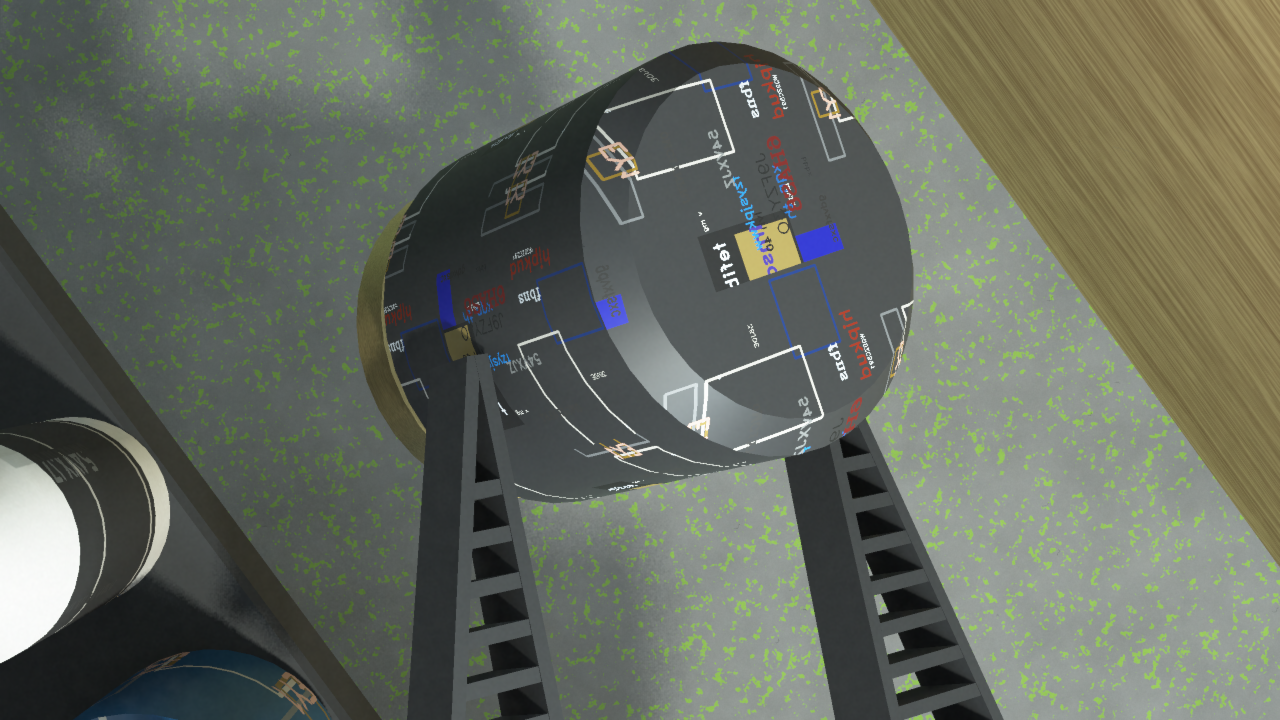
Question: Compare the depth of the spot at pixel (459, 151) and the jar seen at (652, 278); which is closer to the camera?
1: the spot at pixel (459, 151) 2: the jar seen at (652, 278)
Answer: 2: the jar seen at (652, 278)

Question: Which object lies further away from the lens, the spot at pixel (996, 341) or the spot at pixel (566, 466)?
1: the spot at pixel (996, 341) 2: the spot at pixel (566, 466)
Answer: 1: the spot at pixel (996, 341)

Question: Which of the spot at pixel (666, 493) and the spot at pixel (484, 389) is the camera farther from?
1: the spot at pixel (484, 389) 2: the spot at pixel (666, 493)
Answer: 2: the spot at pixel (666, 493)

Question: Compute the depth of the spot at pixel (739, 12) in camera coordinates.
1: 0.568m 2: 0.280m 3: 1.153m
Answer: 3: 1.153m

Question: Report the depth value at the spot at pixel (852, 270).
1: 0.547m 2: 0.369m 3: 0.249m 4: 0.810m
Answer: 2: 0.369m

